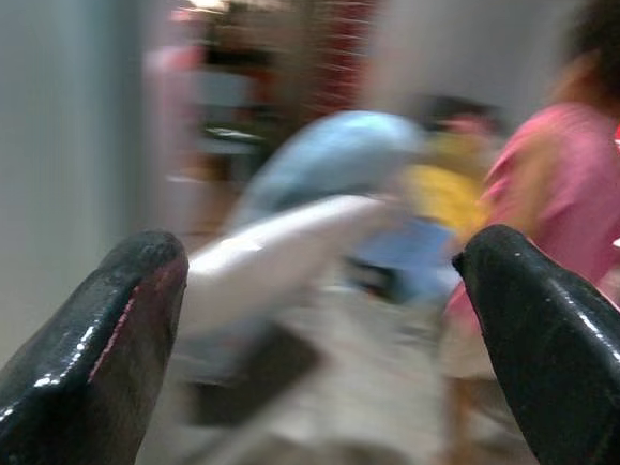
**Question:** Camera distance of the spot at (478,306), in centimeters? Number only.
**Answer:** 9.4

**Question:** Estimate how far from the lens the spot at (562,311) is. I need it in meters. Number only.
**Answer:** 0.067

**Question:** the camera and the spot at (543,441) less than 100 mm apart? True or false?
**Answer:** true

